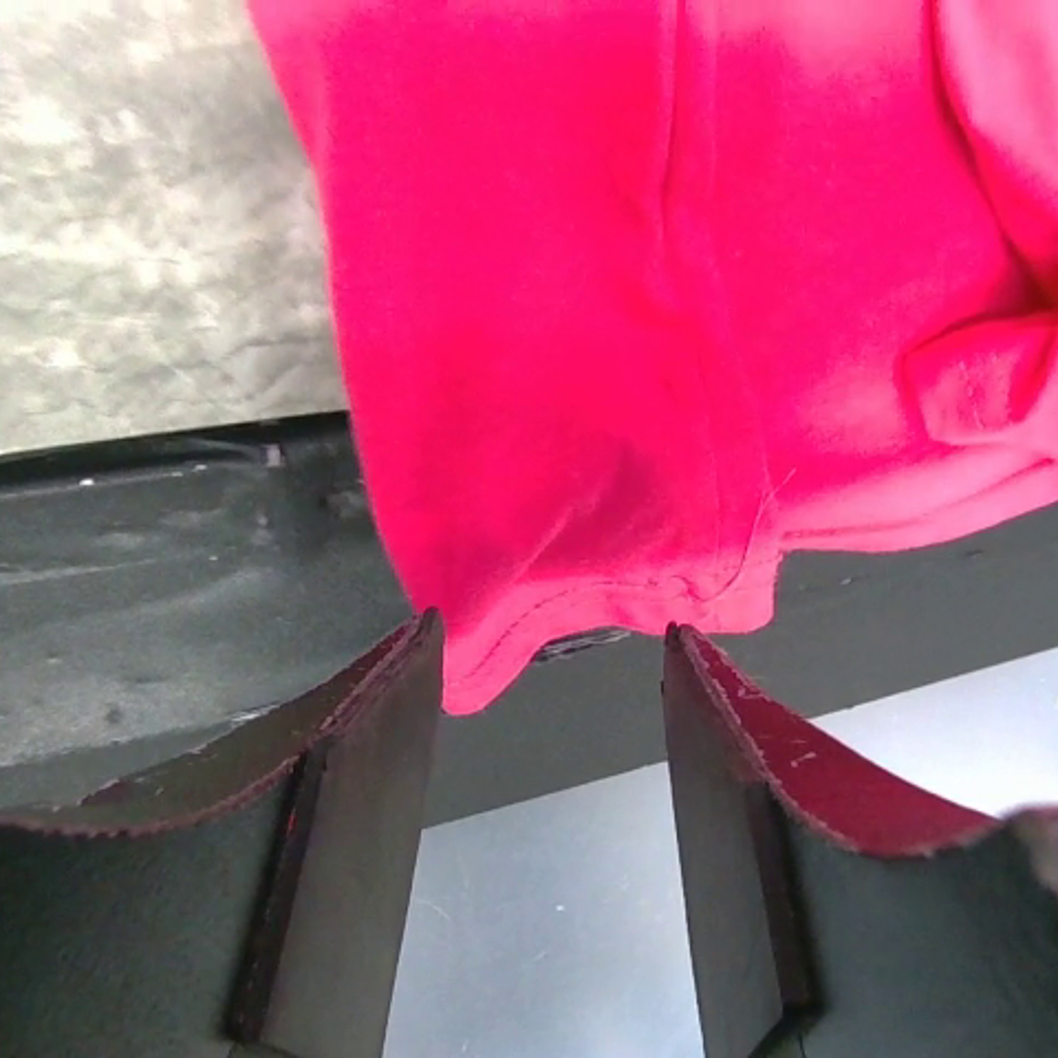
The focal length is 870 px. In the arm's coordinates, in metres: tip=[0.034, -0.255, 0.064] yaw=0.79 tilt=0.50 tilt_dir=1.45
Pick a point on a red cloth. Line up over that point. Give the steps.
Red cloth: pixel (713, 287)
Spot straight below the gripper: (493, 541)
Offset right in the picture ≈ 0.051 m
Offset up in the picture ≈ 0.044 m
Picture right, in the arm's axes = (cos(yaw), sin(yaw)) = (cos(0.79), sin(0.79)) = (0.704, 0.710)
Picture up, in the arm's axes = (-sin(yaw), cos(yaw)) = (-0.710, 0.704)
Move = offset right × picture right + offset up × picture up = 0.051 × (0.704, 0.710) + 0.044 × (-0.710, 0.704) = (0.005, 0.067) m
New position = tip + move = (0.034, -0.255) + (0.005, 0.067) = (0.039, -0.188) m
Distance to move = √(0.005² + 0.067²) = 0.067 m
Already lined up (within 0.02 m)? 0.067 ≥ 0.02, so no
